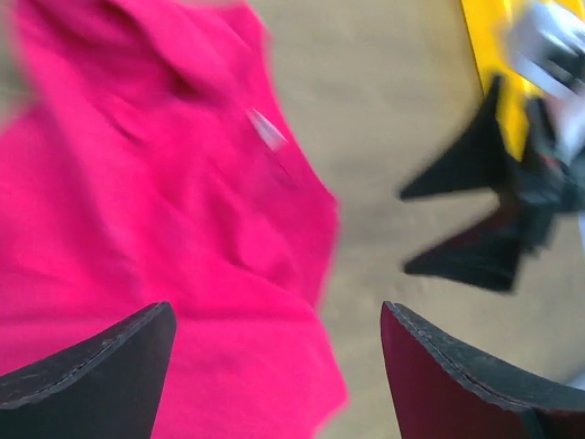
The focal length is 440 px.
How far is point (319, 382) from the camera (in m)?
0.346
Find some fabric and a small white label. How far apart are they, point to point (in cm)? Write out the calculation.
Fabric: at (135, 189), depth ≈ 28.9 cm
Small white label: at (270, 133), depth ≈ 36.4 cm
Offset across the image ≈ 10.3 cm
Depth offset = 36.4 − 28.9 = 7.5 cm
Distance = √(offset across the image² + depth offset²) = √(10.3² + 7.5²) = 12.7 cm
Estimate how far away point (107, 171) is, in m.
0.279
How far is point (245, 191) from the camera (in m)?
0.336
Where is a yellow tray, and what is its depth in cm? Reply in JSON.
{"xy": [488, 6], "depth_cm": 53.9}
